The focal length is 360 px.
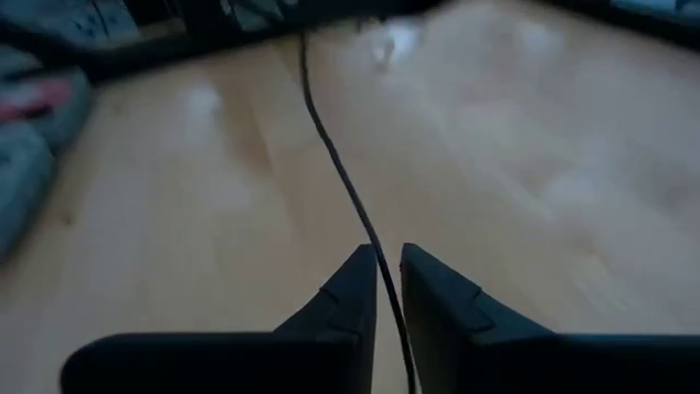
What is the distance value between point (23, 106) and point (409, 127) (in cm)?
33.3

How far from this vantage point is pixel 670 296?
0.15 m

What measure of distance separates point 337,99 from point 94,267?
0.21m

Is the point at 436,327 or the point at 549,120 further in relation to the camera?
the point at 549,120

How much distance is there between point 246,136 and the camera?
28.1 cm

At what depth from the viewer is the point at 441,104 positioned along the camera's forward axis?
0.28m

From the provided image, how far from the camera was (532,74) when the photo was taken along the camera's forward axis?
0.949 feet

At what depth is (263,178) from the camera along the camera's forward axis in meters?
0.24

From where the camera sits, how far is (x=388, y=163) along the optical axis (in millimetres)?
233

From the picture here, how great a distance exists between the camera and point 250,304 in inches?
6.76

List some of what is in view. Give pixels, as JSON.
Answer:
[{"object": "thin wire", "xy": [341, 173]}]

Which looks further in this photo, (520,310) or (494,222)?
(494,222)

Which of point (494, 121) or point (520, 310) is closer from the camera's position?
point (520, 310)

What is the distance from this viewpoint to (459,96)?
281mm

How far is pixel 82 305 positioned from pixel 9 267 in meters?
0.07

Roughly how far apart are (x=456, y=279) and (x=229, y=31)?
0.43 metres

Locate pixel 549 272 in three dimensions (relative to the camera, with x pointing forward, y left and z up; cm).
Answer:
(16.1, -9.1, -3.4)

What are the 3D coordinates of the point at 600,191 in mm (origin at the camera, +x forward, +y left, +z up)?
(191, -135, 3)
